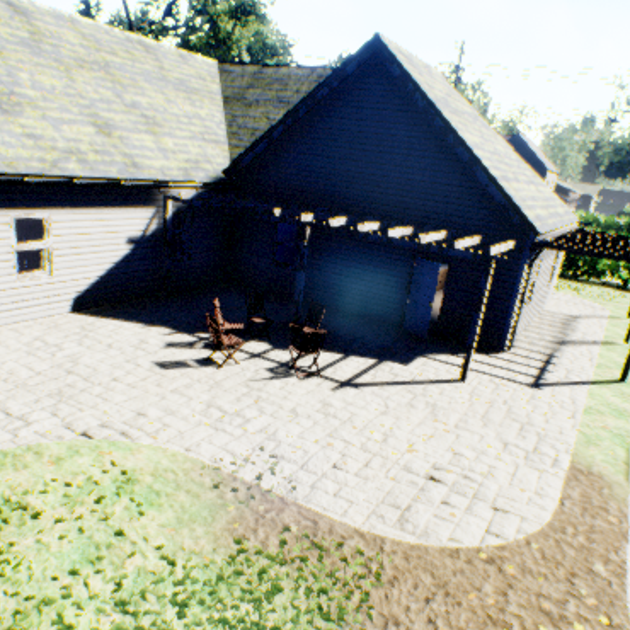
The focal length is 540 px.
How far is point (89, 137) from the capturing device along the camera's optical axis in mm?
15078

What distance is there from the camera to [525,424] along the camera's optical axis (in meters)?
10.9

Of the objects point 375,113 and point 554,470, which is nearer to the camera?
point 554,470

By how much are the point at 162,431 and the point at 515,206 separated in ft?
34.3

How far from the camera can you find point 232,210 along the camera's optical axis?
1551 centimetres

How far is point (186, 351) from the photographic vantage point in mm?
12811

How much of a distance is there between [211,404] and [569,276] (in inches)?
1084

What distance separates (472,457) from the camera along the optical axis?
9341 millimetres

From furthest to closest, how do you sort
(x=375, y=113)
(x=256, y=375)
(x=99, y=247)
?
(x=375, y=113) > (x=99, y=247) > (x=256, y=375)

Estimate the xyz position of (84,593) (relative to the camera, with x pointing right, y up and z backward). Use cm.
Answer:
(-244, -295, -552)

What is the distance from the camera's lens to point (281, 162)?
18.1 m

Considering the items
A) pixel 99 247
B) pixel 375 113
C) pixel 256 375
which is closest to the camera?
pixel 256 375

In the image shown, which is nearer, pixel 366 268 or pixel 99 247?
pixel 99 247

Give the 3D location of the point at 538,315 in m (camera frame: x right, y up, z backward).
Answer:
(8.61, -0.11, -20.85)

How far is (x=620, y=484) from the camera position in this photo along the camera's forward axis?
9.04m

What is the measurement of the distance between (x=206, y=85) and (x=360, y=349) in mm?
13775

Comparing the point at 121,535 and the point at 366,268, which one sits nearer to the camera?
the point at 121,535

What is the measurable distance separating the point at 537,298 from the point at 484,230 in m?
5.63

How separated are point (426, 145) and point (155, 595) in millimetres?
13570

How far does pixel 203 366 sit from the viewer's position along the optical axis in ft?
39.4

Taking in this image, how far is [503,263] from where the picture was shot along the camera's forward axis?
15.1 m

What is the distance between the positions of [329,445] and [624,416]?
24.0 feet

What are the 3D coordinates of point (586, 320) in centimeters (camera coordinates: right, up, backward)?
(1052, -30, -2096)
